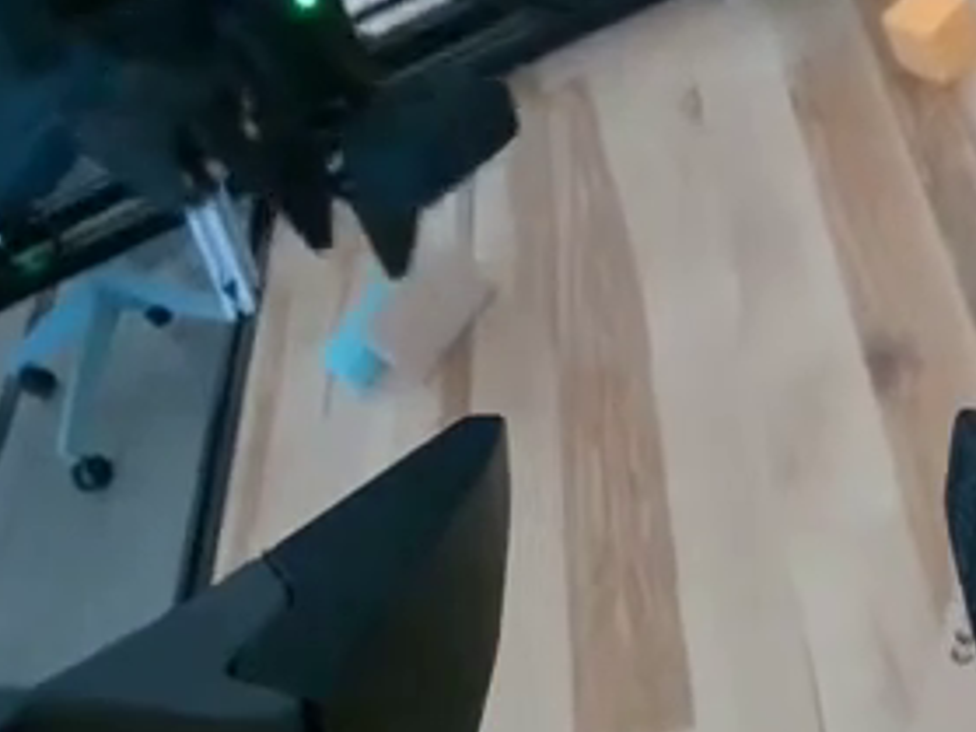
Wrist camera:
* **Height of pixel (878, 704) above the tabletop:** 0 cm
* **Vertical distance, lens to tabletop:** 36 cm
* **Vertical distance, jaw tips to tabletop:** 27 cm
